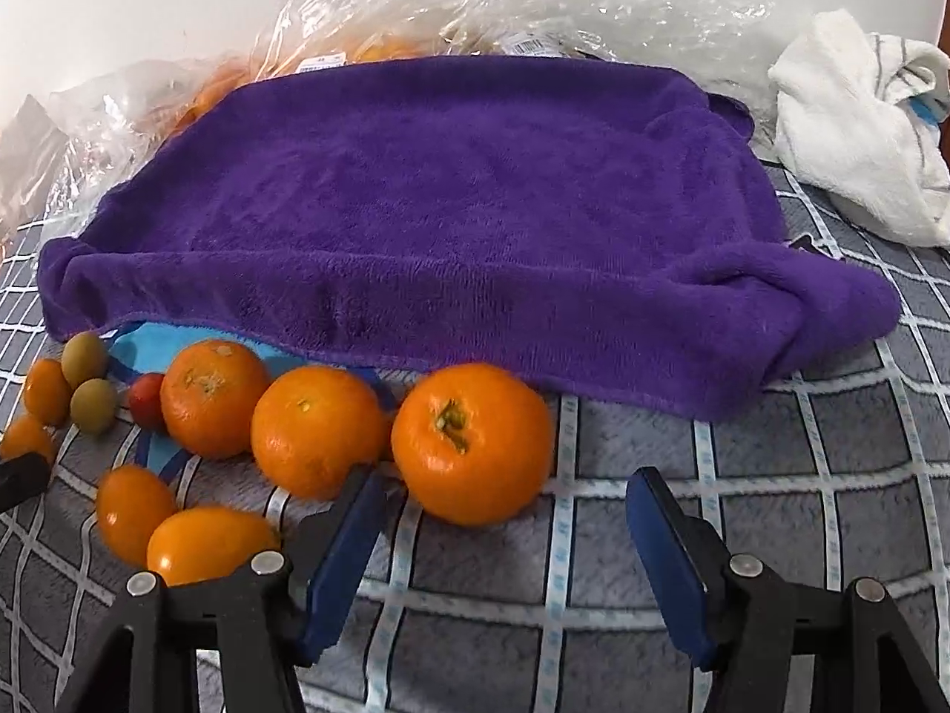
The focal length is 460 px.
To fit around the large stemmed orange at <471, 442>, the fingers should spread 4 cm.
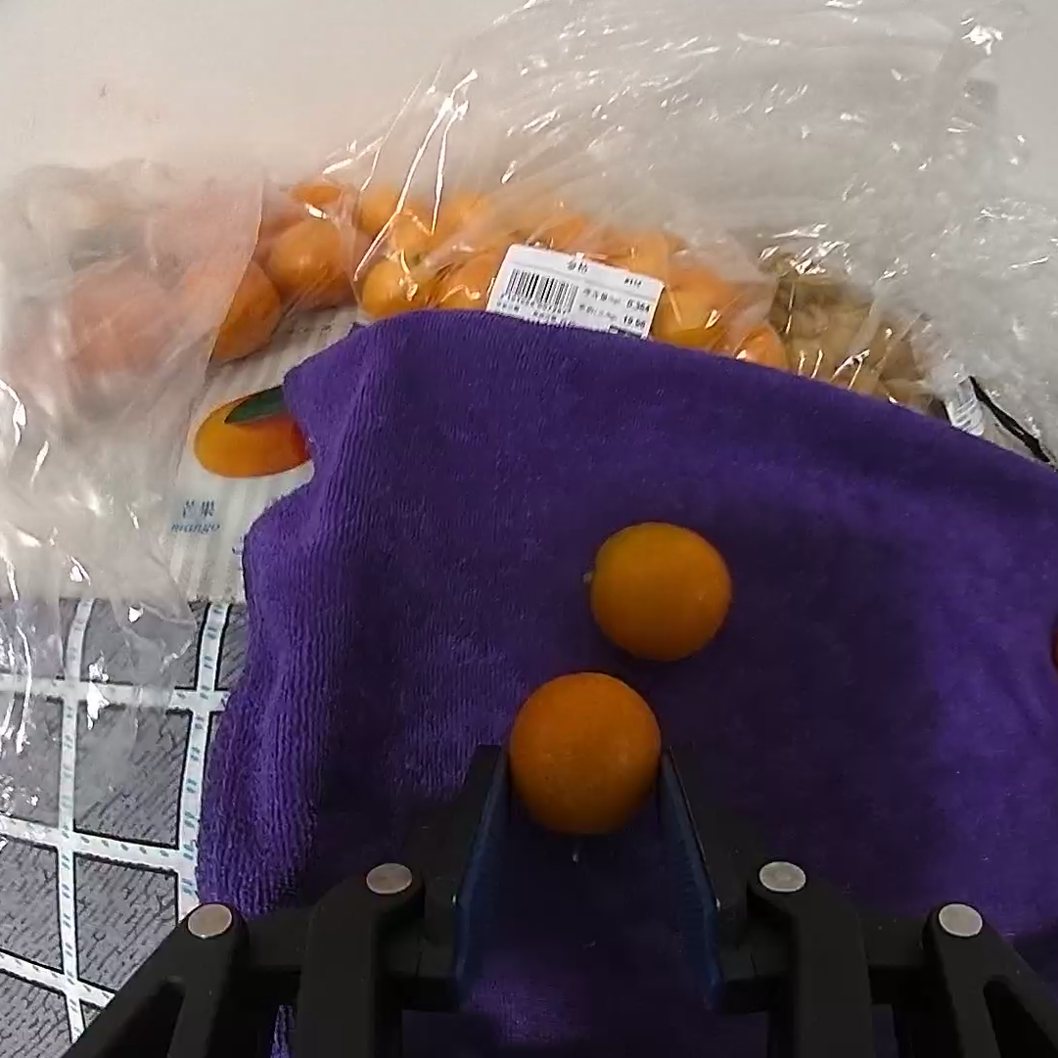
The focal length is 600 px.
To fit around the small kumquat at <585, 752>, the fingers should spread 3 cm.
